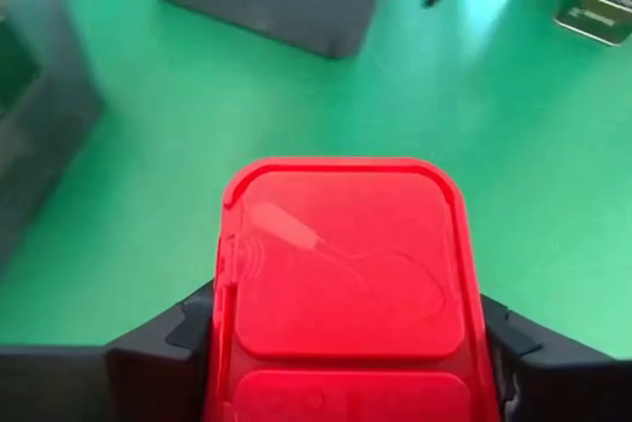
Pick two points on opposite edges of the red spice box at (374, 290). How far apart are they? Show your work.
Physical span ≈ 4.9 cm
Endpoints: (214, 290), (478, 290)
Span in pixels = 478 − 214 = 264 px
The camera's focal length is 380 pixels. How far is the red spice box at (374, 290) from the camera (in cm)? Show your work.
Depth = focal length × physical span ÷ span in pixels = 380 × 4.9 ÷ 264 = 7.1 cm
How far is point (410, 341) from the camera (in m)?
0.06
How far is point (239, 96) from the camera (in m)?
0.27
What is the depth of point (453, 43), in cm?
30.4
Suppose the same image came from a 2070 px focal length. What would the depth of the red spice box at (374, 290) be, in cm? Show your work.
Depth = focal length × physical span ÷ span in pixels = 2070 × 4.9 ÷ 264 = 38.4 cm
